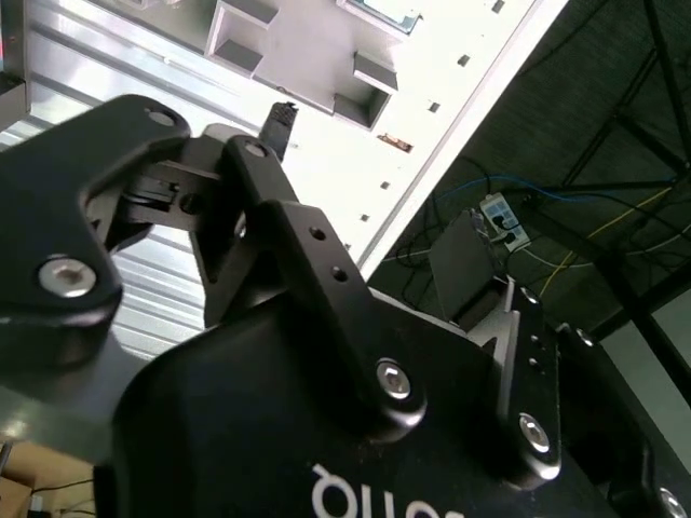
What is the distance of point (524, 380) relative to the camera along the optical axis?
0.284ft

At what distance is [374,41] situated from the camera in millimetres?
301

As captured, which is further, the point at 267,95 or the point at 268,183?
the point at 267,95

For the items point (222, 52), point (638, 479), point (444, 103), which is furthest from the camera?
point (444, 103)

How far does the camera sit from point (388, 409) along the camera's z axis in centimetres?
6.5

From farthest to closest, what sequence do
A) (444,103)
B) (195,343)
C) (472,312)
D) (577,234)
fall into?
(577,234)
(444,103)
(472,312)
(195,343)

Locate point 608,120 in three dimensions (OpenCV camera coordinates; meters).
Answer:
(0.704, -0.364, 1.124)

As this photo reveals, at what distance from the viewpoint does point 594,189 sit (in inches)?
42.24

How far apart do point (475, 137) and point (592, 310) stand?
0.867 m

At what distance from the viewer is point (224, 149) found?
0.110m

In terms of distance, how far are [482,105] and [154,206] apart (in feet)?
0.982

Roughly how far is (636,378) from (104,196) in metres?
1.800

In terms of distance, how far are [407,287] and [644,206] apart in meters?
0.776

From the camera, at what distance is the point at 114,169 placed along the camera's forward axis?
0.265ft

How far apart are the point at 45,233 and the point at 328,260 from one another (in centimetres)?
4.8

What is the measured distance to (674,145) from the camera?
1165 mm

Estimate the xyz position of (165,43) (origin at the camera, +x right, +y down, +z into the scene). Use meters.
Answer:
(-0.131, -0.158, 0.312)

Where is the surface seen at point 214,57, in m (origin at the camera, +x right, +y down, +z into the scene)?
(-0.083, -0.130, 0.276)

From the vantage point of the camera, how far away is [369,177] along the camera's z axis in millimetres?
380

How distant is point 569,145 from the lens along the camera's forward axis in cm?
117.7

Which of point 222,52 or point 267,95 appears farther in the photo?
point 267,95

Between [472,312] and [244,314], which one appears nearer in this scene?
[244,314]

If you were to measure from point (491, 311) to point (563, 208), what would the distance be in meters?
1.337
